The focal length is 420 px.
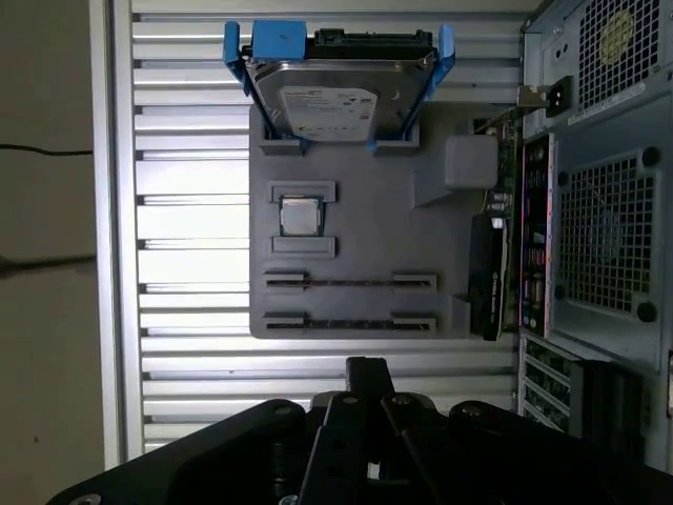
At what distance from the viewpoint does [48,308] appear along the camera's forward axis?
115.3 cm

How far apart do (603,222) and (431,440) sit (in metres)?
0.23

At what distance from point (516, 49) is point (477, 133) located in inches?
4.30

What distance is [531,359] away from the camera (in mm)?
344

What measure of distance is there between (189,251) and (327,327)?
0.458ft

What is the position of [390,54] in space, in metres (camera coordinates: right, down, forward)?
(0.027, -0.104, 0.212)

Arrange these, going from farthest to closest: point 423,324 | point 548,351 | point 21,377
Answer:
point 21,377, point 423,324, point 548,351

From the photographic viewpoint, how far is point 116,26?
360mm

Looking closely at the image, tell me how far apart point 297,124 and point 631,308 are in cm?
24.3

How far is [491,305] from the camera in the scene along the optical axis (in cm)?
29.5

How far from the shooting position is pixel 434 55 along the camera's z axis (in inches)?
8.33

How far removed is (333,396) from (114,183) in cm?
33.5

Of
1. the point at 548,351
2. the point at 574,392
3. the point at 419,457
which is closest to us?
the point at 419,457

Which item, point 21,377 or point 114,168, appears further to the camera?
point 21,377

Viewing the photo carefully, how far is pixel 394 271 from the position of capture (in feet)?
1.19

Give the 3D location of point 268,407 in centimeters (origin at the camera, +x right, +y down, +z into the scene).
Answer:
(-1.8, 4.0, 11.1)

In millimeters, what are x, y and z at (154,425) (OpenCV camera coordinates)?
(-168, 154, 377)

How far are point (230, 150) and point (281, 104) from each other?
0.12 m

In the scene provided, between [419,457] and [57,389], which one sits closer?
[419,457]

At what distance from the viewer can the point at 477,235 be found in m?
0.32

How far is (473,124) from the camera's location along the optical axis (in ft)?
1.06

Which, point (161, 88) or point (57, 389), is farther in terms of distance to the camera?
point (57, 389)

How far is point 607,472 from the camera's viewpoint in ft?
0.26
